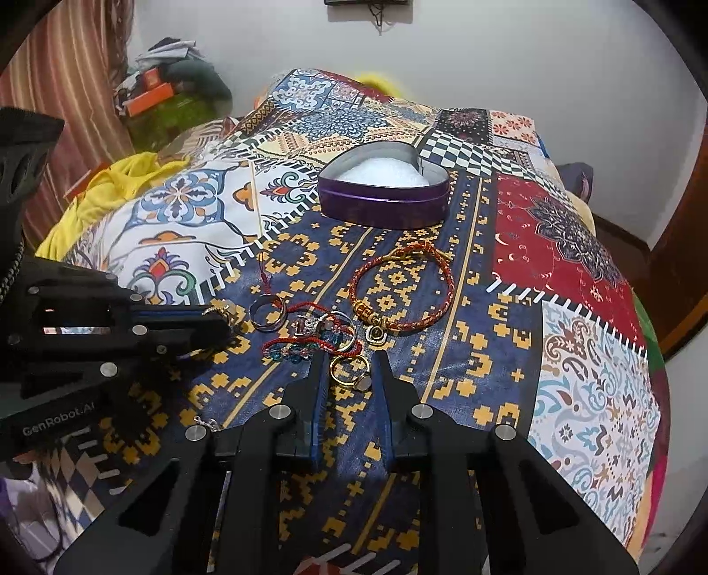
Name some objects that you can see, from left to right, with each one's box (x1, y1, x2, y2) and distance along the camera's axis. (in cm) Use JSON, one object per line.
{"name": "silver ring", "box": [249, 294, 287, 333], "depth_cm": 15.6}
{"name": "yellow cloth", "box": [354, 73, 403, 98], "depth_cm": 107.5}

